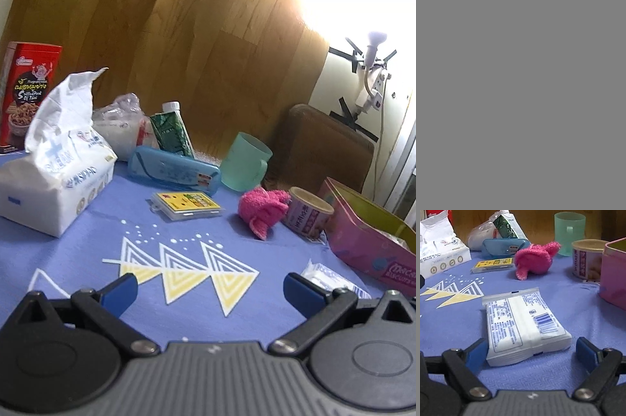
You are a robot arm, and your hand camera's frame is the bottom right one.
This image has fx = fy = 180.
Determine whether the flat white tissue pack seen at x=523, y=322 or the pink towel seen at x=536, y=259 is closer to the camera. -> The flat white tissue pack
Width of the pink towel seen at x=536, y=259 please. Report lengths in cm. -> 5.7 centimeters
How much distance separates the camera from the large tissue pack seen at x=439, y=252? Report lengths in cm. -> 37.6 centimeters
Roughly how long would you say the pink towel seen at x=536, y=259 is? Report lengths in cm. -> 8.0 centimeters
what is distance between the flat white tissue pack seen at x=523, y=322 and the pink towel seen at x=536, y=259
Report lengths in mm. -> 171 millimeters
